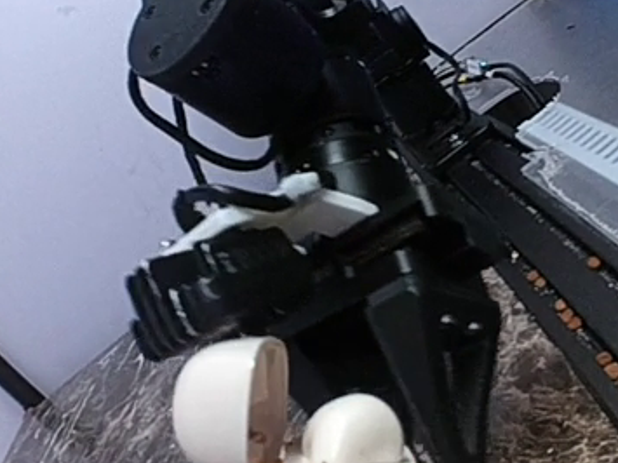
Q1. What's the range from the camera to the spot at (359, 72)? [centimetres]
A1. approx. 27.0 centimetres

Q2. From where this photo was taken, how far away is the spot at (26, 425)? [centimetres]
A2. approx. 80.9 centimetres

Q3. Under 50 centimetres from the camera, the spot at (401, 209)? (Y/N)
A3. Y

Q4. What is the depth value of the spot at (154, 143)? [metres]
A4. approx. 0.800 metres

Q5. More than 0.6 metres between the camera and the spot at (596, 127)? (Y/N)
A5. N

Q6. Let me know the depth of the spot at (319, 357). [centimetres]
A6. approx. 21.6 centimetres

